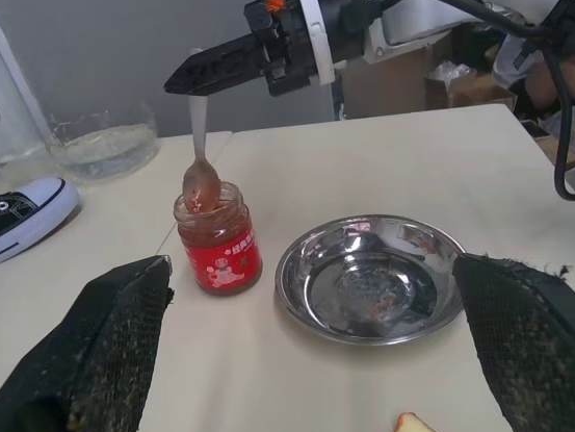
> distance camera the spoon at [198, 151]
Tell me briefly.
About 30 cm from the camera.
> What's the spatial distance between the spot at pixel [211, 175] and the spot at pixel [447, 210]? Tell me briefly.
Straight line: 22 cm.
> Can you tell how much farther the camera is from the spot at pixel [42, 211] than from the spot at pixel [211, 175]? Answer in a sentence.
The spot at pixel [42, 211] sits 15 cm further back.
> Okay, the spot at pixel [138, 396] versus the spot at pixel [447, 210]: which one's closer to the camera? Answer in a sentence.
That's the spot at pixel [138, 396].
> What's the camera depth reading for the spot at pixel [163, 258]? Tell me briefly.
9 cm from the camera.
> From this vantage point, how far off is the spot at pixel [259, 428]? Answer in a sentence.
That's 23 cm.
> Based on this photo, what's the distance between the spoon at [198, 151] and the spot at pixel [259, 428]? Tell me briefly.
Around 19 cm, point to point.
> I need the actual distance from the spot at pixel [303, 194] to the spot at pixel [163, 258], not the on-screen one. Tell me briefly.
Around 36 cm.
